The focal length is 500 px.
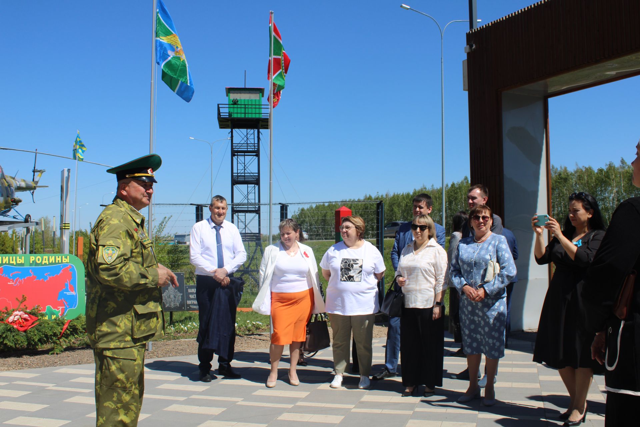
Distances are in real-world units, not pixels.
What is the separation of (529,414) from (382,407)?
1308 millimetres

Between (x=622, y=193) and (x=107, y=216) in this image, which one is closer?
(x=107, y=216)

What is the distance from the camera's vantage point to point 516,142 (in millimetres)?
8070

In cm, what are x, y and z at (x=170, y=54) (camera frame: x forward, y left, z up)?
(792, 238, 252)

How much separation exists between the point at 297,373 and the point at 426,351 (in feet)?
6.04

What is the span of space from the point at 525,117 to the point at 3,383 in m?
8.19

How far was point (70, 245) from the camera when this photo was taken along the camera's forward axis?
4091 cm

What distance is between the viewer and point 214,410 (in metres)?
4.75

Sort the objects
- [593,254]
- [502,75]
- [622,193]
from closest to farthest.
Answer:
[593,254] < [502,75] < [622,193]

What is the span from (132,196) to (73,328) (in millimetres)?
5228

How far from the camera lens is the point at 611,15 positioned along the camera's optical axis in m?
6.16

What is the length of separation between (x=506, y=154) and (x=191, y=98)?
5.19m

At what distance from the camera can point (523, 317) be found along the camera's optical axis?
8062 mm

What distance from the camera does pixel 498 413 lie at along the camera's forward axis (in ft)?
14.6

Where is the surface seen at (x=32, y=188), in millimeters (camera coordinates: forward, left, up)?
(30484, 17588, 1538)

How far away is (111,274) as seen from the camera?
3051mm

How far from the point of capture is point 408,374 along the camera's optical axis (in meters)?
5.08

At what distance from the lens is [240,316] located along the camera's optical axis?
32.3 ft

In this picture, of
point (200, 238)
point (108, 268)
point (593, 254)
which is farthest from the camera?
point (200, 238)

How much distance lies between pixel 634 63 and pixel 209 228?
581 cm

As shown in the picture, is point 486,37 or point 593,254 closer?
point 593,254

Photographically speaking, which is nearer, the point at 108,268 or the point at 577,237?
the point at 108,268

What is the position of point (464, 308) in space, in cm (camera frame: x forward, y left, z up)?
(494, -143, -94)
